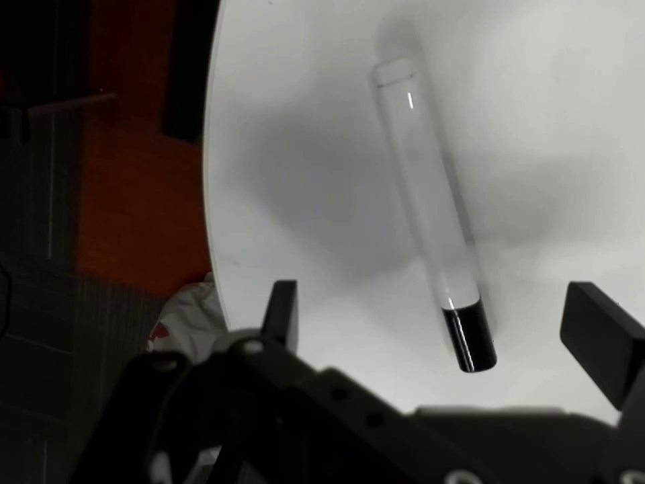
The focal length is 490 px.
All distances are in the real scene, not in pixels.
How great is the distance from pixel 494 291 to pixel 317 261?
8.2 centimetres

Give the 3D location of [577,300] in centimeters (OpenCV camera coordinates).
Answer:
(7.8, 1.8, 14.8)

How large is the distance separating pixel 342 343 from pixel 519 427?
15.6 centimetres

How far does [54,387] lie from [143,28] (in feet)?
3.137

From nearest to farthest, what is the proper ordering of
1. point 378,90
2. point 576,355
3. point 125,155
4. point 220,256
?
point 576,355 → point 378,90 → point 220,256 → point 125,155

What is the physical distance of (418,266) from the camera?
22.2 centimetres

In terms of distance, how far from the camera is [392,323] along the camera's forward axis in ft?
0.774

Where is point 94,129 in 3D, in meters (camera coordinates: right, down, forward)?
(-0.454, -0.225, 0.997)

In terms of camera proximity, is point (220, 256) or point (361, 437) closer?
point (361, 437)

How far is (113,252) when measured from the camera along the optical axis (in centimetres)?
111.3

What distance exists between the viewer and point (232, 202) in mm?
220

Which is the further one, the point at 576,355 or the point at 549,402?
the point at 549,402

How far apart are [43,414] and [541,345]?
1494mm

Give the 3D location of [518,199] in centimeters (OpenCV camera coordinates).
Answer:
(8.2, -1.8, 20.4)

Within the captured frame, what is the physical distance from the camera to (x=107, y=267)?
3.713 feet

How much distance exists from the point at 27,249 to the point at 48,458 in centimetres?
68.4

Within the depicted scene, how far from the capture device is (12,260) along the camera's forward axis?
1.168m

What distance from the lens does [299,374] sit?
0.325 ft

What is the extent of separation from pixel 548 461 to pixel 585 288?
0.260 feet

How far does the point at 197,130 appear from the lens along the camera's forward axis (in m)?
0.955

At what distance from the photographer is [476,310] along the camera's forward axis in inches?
7.82

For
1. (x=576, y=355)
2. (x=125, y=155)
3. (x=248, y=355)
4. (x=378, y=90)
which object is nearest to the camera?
(x=248, y=355)

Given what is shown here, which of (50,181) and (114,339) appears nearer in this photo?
(50,181)
